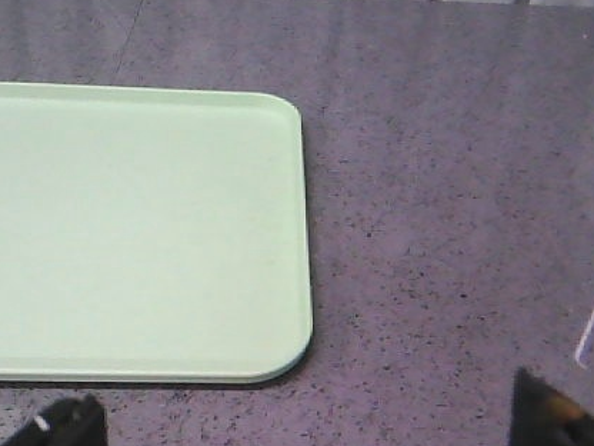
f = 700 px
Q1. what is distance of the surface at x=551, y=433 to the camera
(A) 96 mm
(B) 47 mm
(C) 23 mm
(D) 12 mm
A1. A

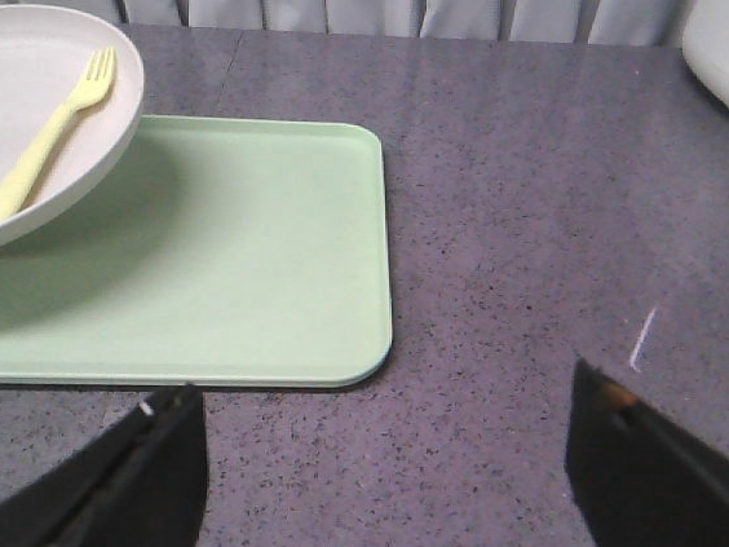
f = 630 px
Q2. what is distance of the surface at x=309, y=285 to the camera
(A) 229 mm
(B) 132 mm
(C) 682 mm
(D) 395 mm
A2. D

